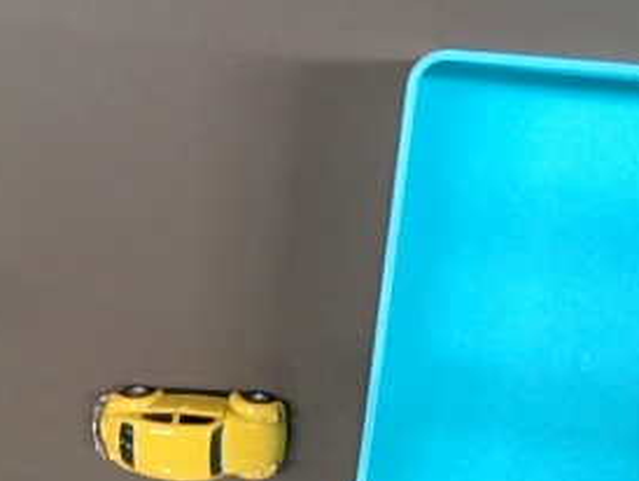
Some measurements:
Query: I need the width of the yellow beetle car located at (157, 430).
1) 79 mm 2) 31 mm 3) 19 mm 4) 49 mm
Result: 4)
